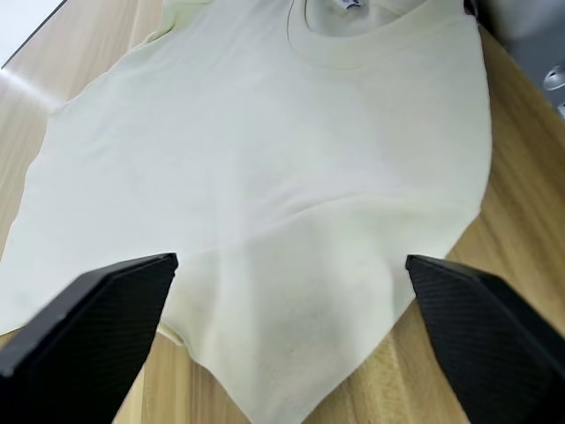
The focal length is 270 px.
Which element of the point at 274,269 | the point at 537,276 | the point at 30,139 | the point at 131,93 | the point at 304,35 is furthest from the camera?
the point at 30,139

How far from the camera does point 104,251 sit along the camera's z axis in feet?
0.648

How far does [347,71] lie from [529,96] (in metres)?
0.092

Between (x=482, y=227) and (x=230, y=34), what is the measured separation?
0.805ft

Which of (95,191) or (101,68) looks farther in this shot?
(101,68)

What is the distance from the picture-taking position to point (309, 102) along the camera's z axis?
16.7 centimetres

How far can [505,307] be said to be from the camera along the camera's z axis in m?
0.056

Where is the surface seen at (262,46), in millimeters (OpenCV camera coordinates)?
(-19, -143, 207)

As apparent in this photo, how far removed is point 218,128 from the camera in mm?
194

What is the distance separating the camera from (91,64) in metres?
0.351

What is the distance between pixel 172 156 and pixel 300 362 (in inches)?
6.80

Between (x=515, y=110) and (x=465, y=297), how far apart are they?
0.101 metres

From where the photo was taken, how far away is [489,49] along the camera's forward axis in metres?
0.129

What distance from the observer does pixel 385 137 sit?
136 millimetres

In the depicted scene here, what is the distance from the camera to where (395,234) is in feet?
0.382

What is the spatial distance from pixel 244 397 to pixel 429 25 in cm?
21.2

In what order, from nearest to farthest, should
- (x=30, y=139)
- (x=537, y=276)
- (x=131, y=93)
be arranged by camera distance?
1. (x=537, y=276)
2. (x=131, y=93)
3. (x=30, y=139)

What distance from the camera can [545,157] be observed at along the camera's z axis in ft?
0.344

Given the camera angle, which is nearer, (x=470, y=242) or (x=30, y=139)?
(x=470, y=242)

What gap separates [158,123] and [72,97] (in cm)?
20.2

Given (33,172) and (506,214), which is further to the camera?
(33,172)

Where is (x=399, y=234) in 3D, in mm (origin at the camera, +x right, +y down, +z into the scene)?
(49, 2, 116)

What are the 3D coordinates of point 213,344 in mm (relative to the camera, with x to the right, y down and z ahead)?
(-38, 57, 135)
